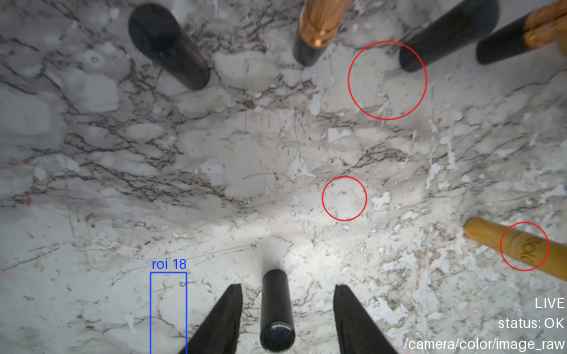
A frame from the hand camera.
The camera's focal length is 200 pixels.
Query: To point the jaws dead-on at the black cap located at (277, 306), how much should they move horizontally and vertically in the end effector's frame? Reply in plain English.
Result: The move is 1 cm to the left and 3 cm down.
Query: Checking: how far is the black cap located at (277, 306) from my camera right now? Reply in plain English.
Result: It's about 12 cm away.
